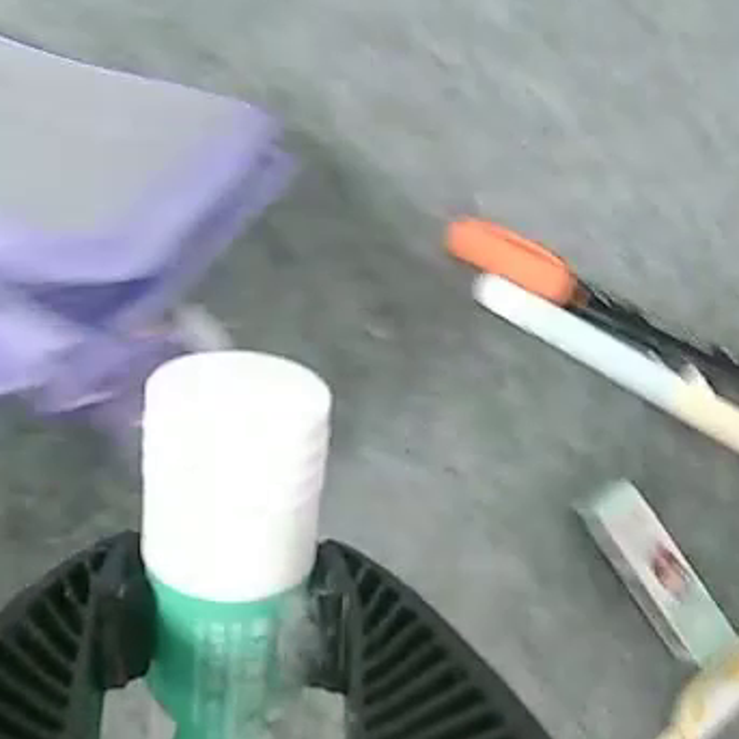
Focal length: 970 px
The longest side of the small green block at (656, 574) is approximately 6.0 cm.
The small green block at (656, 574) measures 2.0 cm across.
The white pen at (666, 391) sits 31.6 cm from the camera.
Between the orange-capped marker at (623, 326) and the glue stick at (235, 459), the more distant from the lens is the orange-capped marker.
